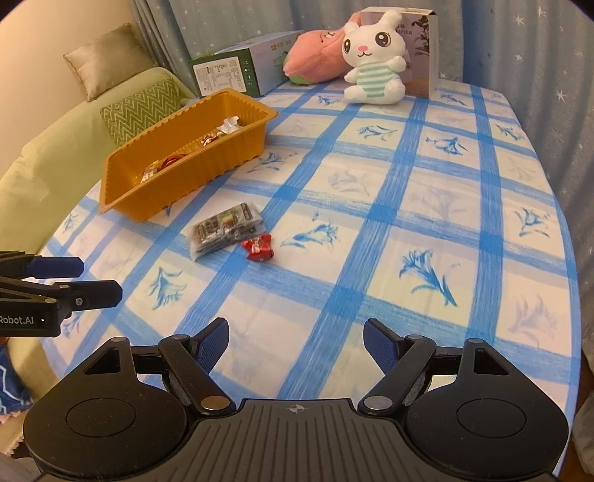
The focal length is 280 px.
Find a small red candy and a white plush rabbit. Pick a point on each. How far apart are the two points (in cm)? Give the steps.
Small red candy: at (258, 248), depth ≈ 25.8 cm
White plush rabbit: at (374, 49), depth ≈ 35.8 cm
Gap in the image plane ≈ 37.9 cm
Depth gap = 35.8 − 25.8 = 10.0 cm
Total distance = √(gap in the image plane² + depth gap²) = √(37.9² + 10.0²) = 39.2 cm
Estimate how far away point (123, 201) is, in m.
0.299
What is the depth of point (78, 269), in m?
0.195
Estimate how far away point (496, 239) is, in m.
0.232
